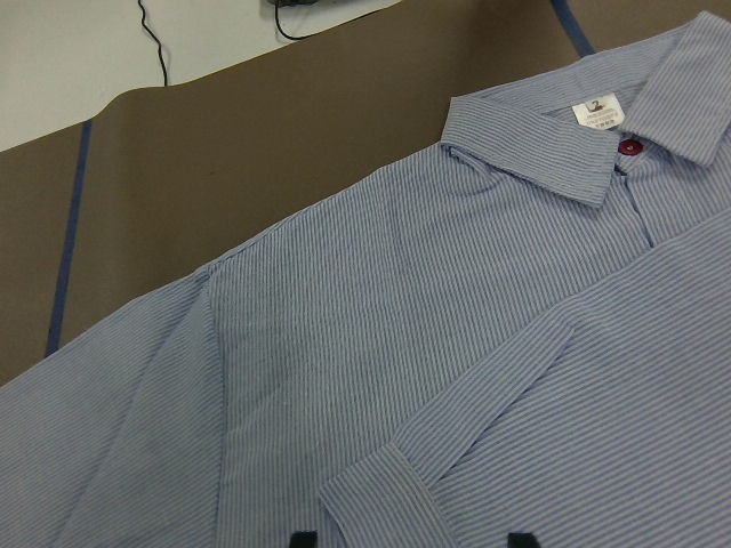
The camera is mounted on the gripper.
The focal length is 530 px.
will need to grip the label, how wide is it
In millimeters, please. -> 26
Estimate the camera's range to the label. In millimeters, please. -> 322
